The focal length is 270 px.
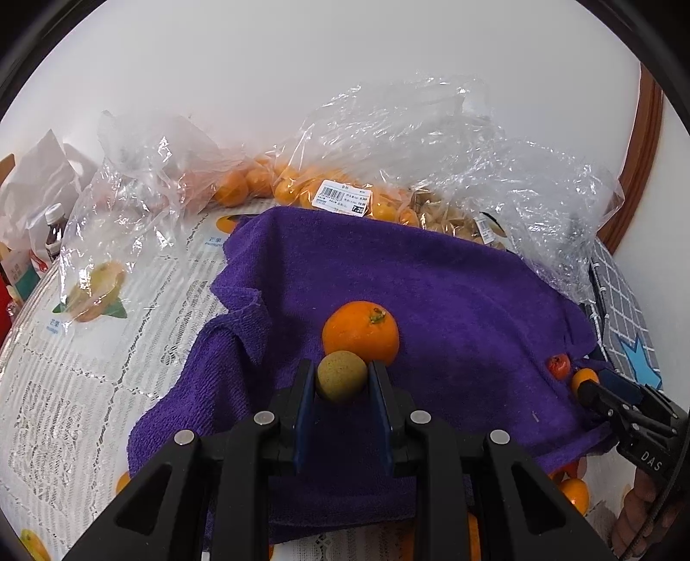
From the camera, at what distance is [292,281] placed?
0.624ft

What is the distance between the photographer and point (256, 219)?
197 mm

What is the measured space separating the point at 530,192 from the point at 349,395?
0.32 meters

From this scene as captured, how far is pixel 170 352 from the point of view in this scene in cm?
13.7

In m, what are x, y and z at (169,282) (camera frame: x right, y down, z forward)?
(-0.133, -0.013, 0.174)

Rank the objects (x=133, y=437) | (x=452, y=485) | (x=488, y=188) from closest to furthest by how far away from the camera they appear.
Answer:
1. (x=452, y=485)
2. (x=133, y=437)
3. (x=488, y=188)

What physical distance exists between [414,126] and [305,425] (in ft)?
1.11

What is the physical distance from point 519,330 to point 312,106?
36.3 centimetres

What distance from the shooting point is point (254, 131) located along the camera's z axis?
0.31 meters

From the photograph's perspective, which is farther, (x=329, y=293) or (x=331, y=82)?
(x=331, y=82)

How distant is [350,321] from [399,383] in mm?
52

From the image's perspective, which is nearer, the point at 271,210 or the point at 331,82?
the point at 271,210

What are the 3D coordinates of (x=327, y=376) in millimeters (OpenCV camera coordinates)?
(-6, 32, 107)

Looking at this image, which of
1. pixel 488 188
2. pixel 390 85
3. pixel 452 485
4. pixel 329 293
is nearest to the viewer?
pixel 452 485

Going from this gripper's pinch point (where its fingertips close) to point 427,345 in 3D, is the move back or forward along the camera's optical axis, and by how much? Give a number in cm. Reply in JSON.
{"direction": "forward", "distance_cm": 4.5}

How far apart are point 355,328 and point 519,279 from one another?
22.1cm

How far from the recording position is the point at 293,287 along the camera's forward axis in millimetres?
187

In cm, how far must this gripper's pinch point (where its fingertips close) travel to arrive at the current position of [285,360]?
3.6

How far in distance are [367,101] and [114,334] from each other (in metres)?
0.34

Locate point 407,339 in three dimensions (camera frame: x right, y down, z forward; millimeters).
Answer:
(46, 27, 176)

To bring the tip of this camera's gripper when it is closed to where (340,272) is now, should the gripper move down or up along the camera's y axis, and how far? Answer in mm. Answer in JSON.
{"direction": "up", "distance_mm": 56}

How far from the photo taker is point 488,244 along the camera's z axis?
26.5 cm

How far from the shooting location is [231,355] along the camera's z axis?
11.1cm

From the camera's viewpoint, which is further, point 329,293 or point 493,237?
point 493,237

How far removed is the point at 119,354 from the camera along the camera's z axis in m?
0.12

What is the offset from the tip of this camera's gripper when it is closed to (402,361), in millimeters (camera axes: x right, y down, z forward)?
(39, 5, 32)

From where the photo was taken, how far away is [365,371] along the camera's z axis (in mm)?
112
